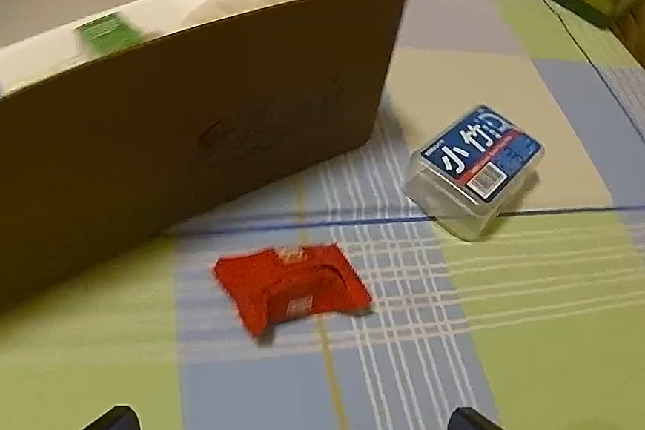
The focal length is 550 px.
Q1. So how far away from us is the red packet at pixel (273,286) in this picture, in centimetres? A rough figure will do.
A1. 26 cm

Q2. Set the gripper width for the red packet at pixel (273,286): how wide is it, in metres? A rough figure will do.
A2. 0.03 m

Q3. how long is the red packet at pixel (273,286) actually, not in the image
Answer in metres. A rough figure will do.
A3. 0.06 m

